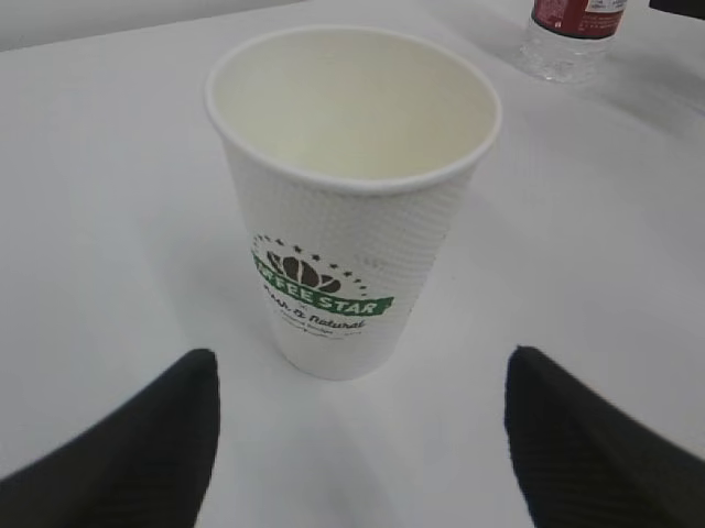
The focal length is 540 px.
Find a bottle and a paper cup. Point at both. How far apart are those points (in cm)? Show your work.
Bottle: pixel (568, 37), depth ≈ 38.7 cm
Paper cup: pixel (356, 131), depth ≈ 20.9 cm
Offset across the image ≈ 18.4 cm
Depth offset = 38.7 − 20.9 = 17.8 cm
Distance = √(offset across the image² + depth offset²) = √(18.4² + 17.8²) = 25.6 cm
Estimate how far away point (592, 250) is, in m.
0.291
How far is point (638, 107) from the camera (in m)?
0.400
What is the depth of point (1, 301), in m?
0.240
